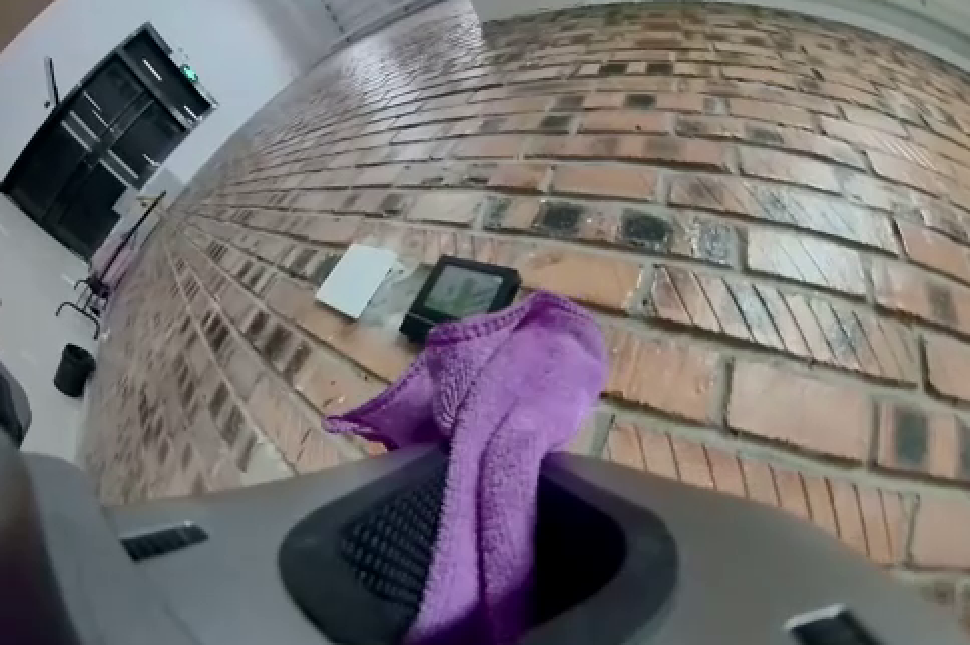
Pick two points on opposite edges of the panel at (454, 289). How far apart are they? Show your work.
Real size ≈ 9.6 cm
Endpoints: (409, 309), (505, 268)
Size in the image = √((505 − 409)² + (309 − 268)²) = 104 px
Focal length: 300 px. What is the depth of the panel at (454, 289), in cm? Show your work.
Depth = focal length × real size / size in the image = 300 × 9.6 / 104 = 27.7 cm
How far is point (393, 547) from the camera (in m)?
0.062
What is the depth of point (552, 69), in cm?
47.9
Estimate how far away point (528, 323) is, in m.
0.107
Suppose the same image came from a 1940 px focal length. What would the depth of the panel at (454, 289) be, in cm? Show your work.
Depth = focal length × real size / size in the image = 1940 × 9.6 / 104 = 179.1 cm
